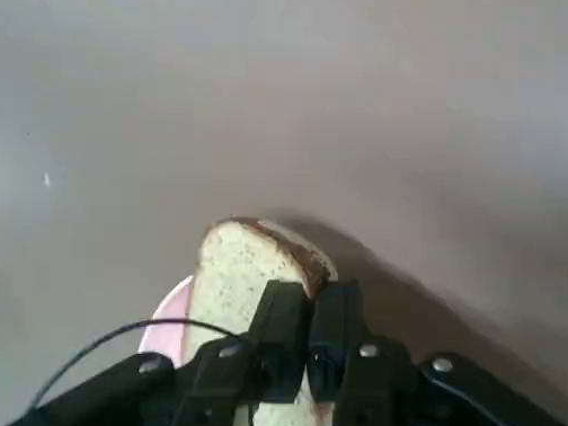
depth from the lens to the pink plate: 11 in
